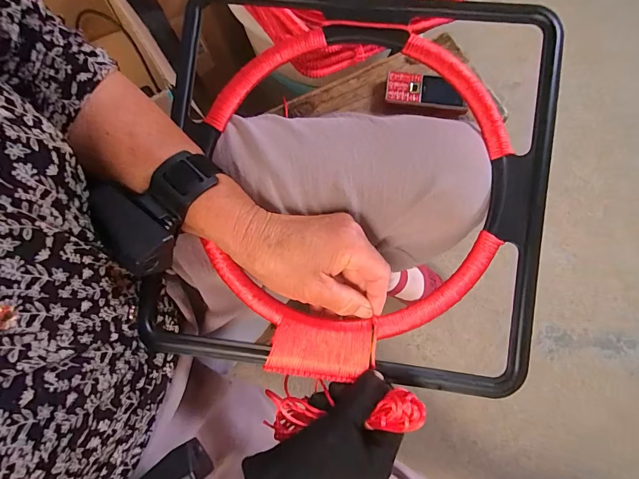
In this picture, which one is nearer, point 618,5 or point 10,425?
point 10,425

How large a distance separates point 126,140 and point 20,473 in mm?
203

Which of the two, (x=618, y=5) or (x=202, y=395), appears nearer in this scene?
(x=202, y=395)

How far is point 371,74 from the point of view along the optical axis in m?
0.580

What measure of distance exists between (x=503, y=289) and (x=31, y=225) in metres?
0.797

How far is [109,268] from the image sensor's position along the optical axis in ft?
0.837

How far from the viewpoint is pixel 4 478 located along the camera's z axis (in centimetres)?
17.3

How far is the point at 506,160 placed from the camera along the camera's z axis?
0.295 metres

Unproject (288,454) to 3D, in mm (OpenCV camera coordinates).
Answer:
(-22, 162, 272)

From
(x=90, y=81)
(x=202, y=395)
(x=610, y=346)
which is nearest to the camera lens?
(x=90, y=81)

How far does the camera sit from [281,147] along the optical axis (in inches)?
12.02

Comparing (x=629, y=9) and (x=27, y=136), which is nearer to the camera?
(x=27, y=136)

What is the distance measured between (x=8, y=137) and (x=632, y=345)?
1034 mm

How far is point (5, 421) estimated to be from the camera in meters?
0.175

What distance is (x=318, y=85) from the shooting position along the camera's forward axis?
22.94 inches

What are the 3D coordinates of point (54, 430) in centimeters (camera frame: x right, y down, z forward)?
(-14.5, 10.4, 20.1)

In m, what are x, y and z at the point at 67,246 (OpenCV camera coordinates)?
(-0.150, 0.004, 0.218)

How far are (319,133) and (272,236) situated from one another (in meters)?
0.105

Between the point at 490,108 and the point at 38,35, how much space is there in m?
0.337

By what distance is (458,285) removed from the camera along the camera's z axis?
11.66 inches

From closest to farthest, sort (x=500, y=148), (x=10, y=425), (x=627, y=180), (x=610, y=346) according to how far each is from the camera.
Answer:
(x=10, y=425)
(x=500, y=148)
(x=610, y=346)
(x=627, y=180)

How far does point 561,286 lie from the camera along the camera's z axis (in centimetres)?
77.3

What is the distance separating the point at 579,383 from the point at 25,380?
2.949ft
